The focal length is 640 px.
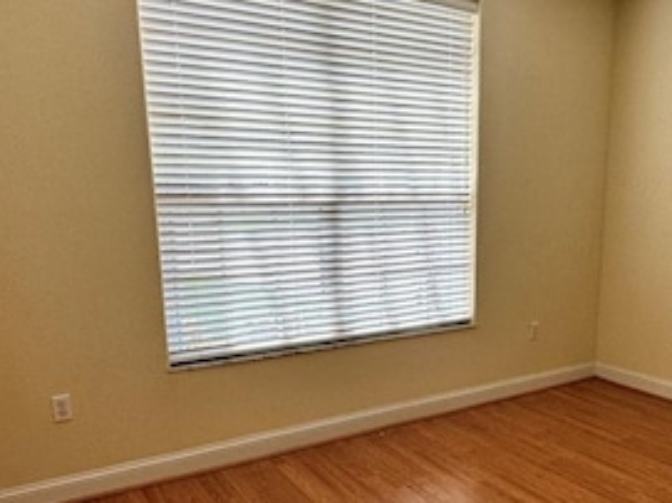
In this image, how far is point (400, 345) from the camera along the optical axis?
3590mm

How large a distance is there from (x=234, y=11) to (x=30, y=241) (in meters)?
1.30

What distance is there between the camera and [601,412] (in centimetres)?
364

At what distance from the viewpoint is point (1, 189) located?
2.68m

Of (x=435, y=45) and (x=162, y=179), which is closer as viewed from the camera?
(x=162, y=179)

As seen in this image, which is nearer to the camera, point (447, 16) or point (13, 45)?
point (13, 45)

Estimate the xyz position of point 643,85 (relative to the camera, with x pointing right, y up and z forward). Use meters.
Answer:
(1.98, 1.04, 4.00)

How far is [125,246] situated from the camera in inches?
114

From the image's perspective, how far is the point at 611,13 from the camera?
4132 millimetres

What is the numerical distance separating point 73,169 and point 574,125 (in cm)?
290

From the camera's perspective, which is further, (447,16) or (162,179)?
(447,16)

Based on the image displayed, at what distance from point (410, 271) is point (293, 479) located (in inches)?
51.7

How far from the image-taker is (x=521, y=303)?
13.1 ft

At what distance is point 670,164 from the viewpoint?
3834 millimetres

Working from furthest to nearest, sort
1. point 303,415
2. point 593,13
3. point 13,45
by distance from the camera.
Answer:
point 593,13 → point 303,415 → point 13,45

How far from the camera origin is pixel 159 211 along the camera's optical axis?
296 centimetres

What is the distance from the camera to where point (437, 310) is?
3726 millimetres

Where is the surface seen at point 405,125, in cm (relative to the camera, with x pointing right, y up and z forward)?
(40, 65, 352)

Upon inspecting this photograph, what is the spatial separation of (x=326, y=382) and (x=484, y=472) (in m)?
0.96

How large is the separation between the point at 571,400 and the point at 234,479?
2.19m

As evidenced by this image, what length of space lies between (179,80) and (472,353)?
2.18 meters

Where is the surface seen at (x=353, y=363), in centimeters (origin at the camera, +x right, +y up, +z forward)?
(12, -62, 345)

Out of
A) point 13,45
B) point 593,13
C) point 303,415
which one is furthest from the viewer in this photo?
point 593,13
